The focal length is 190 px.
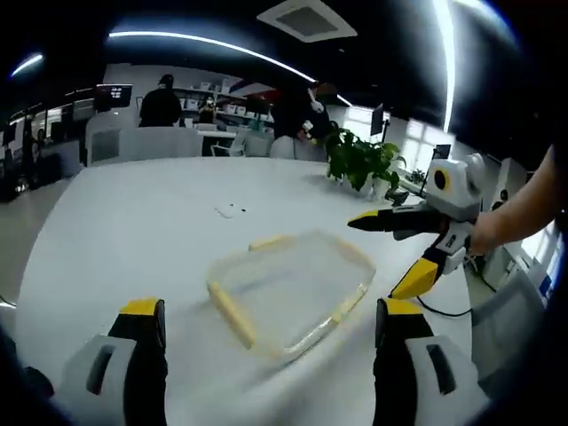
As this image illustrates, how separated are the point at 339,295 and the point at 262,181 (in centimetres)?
51.0

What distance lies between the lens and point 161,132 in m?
0.72

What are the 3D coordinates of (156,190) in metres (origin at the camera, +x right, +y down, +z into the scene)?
(-0.334, -0.066, 0.428)

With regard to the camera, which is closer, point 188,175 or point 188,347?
point 188,347

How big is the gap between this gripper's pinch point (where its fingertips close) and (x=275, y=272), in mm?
147

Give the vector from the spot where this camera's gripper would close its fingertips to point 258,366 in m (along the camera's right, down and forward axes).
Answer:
(-0.018, 0.093, 0.011)

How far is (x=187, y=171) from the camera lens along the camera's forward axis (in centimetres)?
62.2

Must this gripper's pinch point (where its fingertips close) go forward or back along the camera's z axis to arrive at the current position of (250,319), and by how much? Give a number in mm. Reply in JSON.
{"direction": "forward", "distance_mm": 61}

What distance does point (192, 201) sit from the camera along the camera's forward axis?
16.25 inches

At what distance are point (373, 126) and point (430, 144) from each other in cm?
374.8

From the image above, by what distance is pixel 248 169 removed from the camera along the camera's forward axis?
0.80 m

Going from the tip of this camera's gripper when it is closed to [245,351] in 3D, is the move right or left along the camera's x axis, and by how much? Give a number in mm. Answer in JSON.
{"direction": "left", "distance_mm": 32}

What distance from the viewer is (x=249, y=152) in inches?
109.00

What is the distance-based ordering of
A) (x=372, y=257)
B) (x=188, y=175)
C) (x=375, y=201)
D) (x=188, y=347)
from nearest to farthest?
(x=188, y=347) < (x=372, y=257) < (x=188, y=175) < (x=375, y=201)

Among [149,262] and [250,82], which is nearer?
[149,262]

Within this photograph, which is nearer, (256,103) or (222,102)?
(256,103)

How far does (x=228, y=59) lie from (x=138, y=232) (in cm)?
547.8

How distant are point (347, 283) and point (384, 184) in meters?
0.61

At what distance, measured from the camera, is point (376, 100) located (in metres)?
4.29

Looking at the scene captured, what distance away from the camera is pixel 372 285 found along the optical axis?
0.899 ft

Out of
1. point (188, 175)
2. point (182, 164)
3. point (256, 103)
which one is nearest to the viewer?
point (188, 175)

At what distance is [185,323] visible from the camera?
156 mm

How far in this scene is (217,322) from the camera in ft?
0.56

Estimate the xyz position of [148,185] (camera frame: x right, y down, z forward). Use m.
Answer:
(-0.383, -0.087, 0.447)

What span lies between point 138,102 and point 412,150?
771.6 cm

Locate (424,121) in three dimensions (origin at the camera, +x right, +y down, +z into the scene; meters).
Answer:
(4.337, -2.806, 3.832)

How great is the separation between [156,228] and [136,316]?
0.27 meters
